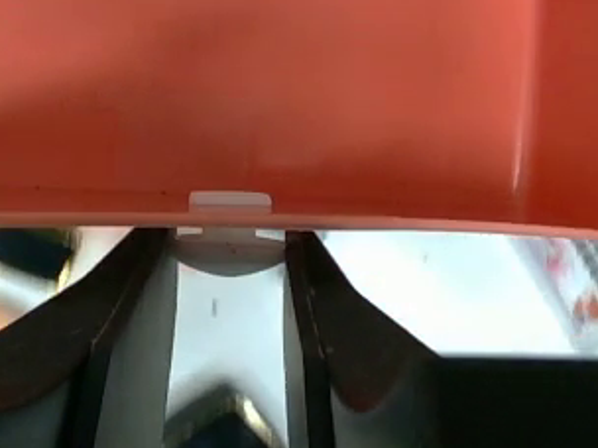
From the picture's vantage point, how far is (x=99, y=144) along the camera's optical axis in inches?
6.37

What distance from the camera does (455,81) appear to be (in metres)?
0.190

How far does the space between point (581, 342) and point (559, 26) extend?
0.890 feet

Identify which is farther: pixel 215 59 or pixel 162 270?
pixel 215 59

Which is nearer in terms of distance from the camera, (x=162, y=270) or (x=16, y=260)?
(x=162, y=270)

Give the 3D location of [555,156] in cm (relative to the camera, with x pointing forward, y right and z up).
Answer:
(19.4, 6.3, 1.7)

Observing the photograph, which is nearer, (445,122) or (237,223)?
(237,223)

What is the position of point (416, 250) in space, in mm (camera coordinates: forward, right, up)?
(376, 56, -12)

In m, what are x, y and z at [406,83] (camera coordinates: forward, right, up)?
(0.186, 0.026, 0.034)

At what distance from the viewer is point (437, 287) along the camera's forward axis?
1.260 feet

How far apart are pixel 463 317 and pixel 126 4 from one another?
277 mm

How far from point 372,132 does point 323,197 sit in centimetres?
2.0

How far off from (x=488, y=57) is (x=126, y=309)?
128 millimetres

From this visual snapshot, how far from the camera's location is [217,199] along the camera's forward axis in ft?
0.465

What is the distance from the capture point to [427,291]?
15.05 inches

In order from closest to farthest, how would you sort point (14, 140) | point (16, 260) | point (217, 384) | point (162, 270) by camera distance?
point (162, 270) → point (14, 140) → point (16, 260) → point (217, 384)

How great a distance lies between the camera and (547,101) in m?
0.195

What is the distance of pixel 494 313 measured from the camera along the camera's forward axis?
1.310 ft

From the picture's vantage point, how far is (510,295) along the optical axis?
40.1cm

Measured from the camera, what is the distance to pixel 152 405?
11.8 centimetres

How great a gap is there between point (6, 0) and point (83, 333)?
0.294ft

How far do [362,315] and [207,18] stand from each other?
9.1cm

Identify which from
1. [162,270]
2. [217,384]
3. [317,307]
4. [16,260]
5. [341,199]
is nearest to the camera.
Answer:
[317,307]
